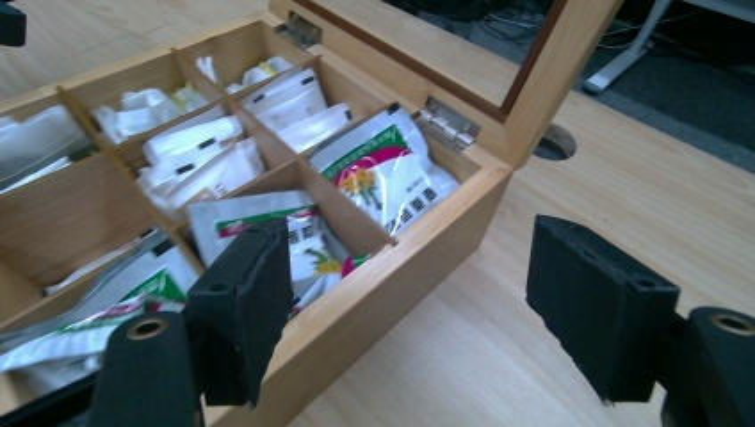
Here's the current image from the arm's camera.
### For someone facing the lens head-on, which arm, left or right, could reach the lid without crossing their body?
Left

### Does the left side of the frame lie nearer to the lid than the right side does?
No

